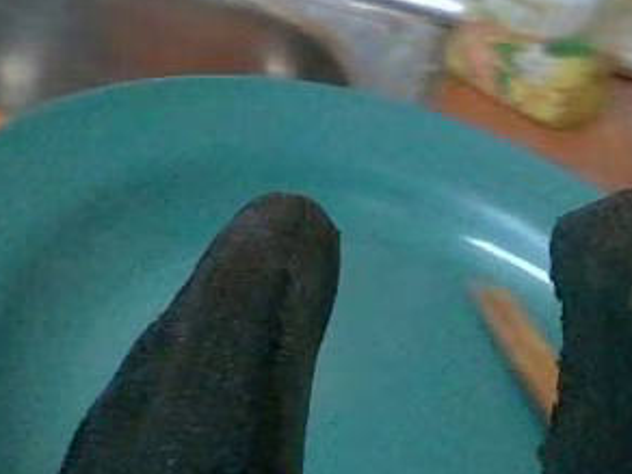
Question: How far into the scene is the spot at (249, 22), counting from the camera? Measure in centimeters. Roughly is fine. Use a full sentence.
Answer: Seen from the camera, the spot at (249, 22) lies at a depth of 45 centimeters.

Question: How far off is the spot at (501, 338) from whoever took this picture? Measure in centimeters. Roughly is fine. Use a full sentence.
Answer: Along the camera's viewing axis, the spot at (501, 338) is 25 centimeters out.

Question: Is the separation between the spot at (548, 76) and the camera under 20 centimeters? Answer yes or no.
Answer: no

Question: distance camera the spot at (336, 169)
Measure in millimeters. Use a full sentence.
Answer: The depth of the spot at (336, 169) is 282 millimeters.

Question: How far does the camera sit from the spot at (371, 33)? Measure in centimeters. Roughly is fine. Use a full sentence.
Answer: From the lens, the spot at (371, 33) is about 44 centimeters away.

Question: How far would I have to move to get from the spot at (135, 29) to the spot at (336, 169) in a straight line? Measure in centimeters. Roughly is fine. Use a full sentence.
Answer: The straight-line distance between the spot at (135, 29) and the spot at (336, 169) is 24 centimeters.

